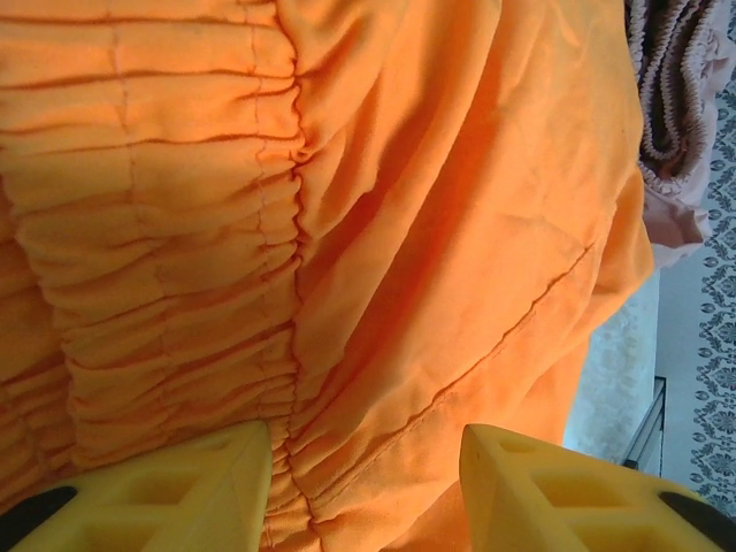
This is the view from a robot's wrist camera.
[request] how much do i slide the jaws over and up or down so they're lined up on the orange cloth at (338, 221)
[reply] left 0.5 centimetres; up 4.5 centimetres
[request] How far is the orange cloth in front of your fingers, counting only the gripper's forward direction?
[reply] 1.2 centimetres
